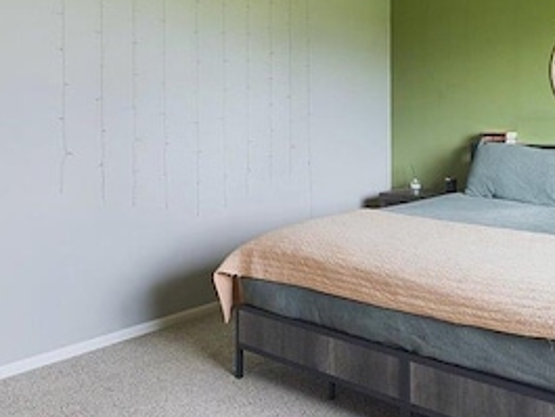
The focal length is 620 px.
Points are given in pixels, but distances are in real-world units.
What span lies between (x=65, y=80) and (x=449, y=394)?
7.92ft

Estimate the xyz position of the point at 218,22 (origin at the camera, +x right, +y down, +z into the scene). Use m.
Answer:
(-0.34, -1.17, 3.91)

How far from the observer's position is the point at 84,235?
3.60 meters

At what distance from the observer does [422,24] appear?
4.80 meters

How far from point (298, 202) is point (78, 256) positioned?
149cm

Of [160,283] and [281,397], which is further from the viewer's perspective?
[160,283]

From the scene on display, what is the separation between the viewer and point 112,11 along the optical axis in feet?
11.5

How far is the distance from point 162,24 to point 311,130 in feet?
4.32

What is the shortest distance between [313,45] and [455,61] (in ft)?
3.75

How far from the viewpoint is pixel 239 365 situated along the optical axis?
312cm

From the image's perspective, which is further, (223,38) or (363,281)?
(223,38)

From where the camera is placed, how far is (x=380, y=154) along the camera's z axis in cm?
508

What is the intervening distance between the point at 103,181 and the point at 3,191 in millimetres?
470

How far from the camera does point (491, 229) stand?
277cm

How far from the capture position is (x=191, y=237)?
4025 mm

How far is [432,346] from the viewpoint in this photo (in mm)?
2252

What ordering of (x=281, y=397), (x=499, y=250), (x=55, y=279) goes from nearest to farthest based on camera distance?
(x=499, y=250)
(x=281, y=397)
(x=55, y=279)

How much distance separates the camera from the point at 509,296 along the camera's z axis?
1.98 m

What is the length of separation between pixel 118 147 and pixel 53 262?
0.65 metres

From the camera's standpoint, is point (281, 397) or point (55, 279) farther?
point (55, 279)

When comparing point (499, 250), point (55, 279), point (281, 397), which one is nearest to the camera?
point (499, 250)

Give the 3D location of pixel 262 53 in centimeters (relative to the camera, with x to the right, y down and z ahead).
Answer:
(-8, -104, 415)

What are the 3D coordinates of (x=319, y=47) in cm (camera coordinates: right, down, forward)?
(31, -119, 448)
